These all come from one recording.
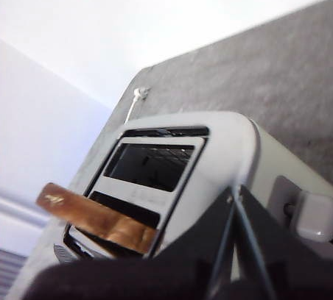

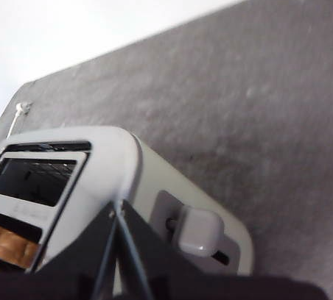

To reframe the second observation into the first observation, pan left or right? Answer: left
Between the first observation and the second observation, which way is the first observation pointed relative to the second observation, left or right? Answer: left
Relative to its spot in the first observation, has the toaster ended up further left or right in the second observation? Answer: left
